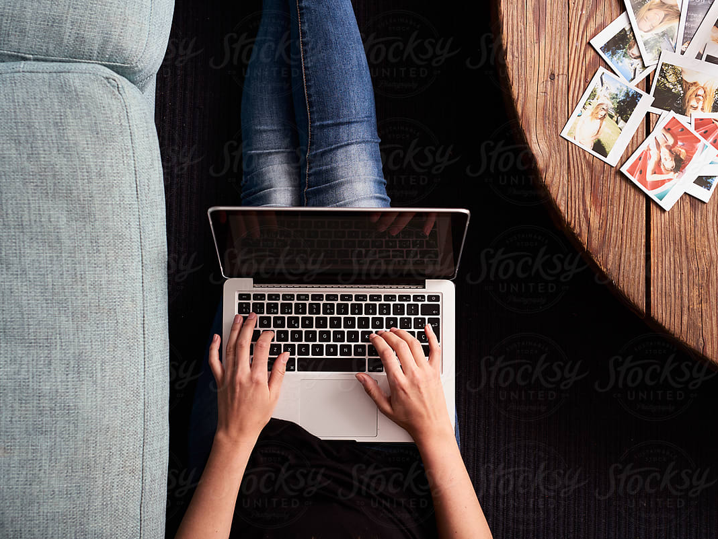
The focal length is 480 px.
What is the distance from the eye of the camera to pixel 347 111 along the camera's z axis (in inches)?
40.3

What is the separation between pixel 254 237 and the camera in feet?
2.79

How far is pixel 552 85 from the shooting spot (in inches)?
32.8

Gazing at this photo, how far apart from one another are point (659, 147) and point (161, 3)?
879mm

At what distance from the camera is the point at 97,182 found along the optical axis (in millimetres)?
713

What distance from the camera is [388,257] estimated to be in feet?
2.90

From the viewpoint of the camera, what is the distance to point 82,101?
0.71 m

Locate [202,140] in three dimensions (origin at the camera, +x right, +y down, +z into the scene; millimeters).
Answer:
(-439, -362, 1347)

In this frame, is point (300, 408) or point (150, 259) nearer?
point (150, 259)

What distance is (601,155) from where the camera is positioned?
32.7 inches

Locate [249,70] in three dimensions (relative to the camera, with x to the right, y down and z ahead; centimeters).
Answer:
(-26, -48, 115)

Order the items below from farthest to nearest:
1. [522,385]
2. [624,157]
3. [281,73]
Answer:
1. [522,385]
2. [281,73]
3. [624,157]

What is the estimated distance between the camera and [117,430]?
0.72 metres

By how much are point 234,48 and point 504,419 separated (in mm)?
1268

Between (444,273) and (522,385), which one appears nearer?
(444,273)

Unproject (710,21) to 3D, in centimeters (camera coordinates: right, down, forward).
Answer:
(61, -43, 84)

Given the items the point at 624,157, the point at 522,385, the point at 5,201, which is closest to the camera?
the point at 5,201

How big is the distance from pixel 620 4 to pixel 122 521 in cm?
118

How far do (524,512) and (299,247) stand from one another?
95 cm

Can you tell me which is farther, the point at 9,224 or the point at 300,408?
the point at 300,408

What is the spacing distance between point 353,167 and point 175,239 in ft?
1.94

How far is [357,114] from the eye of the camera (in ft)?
3.38

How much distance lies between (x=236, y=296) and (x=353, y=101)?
477 millimetres
